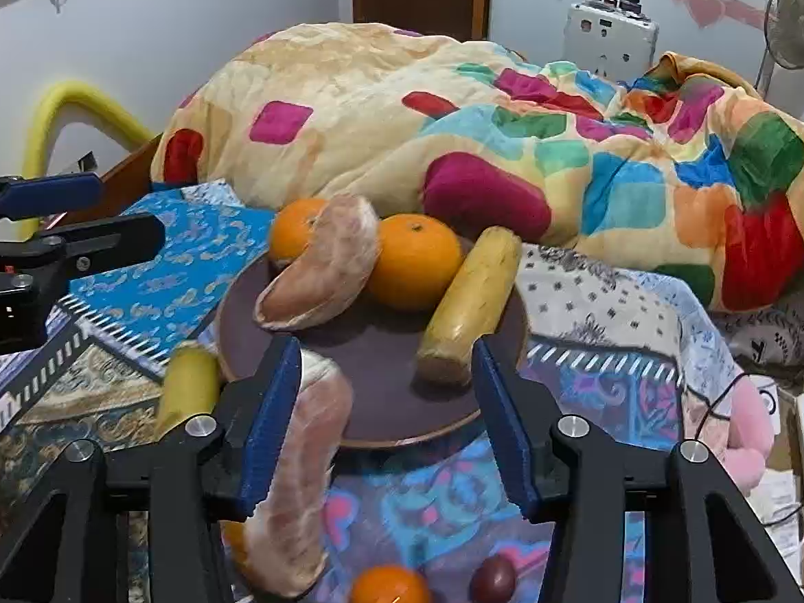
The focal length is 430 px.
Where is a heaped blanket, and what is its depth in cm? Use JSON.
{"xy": [675, 172], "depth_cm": 50.9}
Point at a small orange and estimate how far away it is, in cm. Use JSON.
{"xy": [420, 259], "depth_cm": 25.5}
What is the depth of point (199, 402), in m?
0.197
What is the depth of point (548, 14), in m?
1.676
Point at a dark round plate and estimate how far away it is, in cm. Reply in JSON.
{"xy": [370, 340], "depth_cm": 26.4}
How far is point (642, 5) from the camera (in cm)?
144.3
